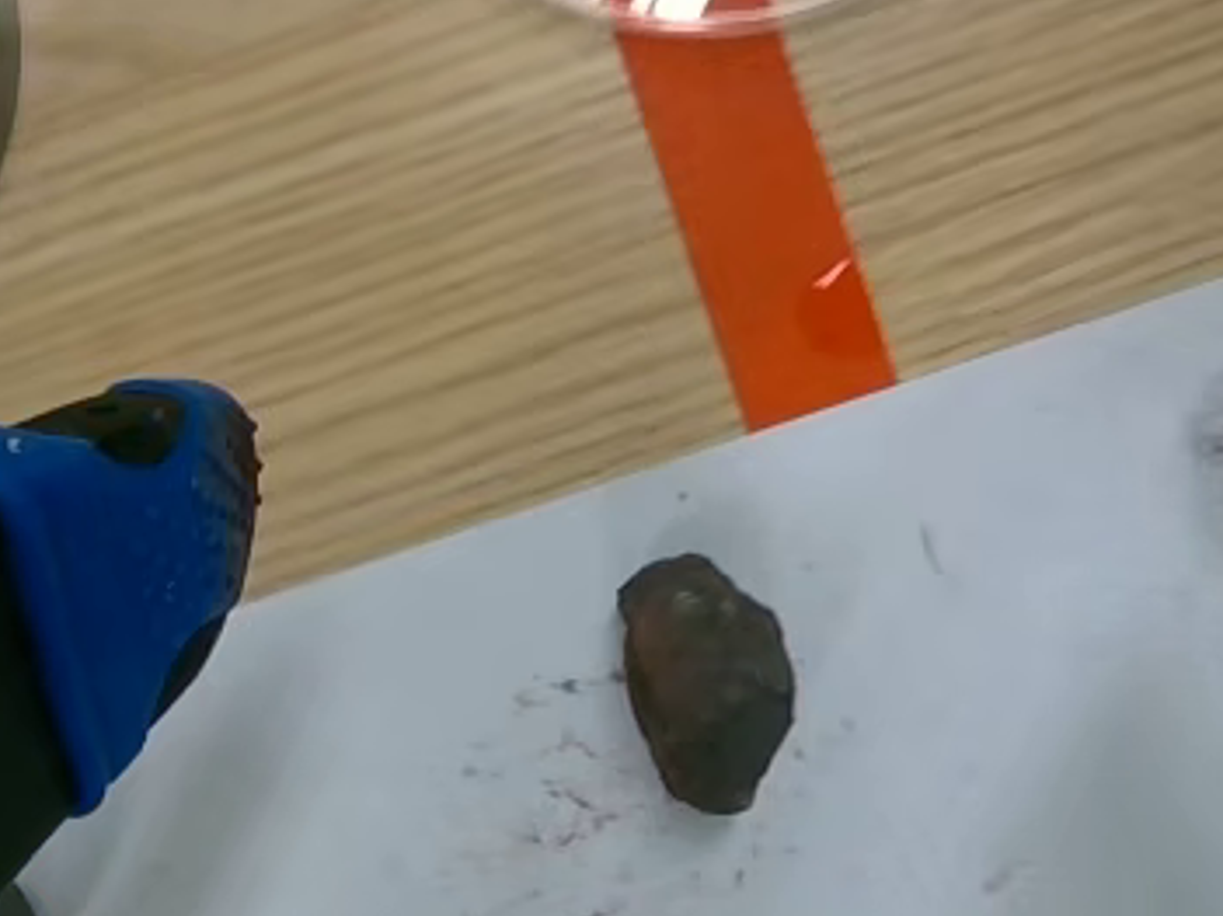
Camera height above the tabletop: 17.0 centimetres
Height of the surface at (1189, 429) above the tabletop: 0.0 centimetres
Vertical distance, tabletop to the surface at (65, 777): 7.6 centimetres
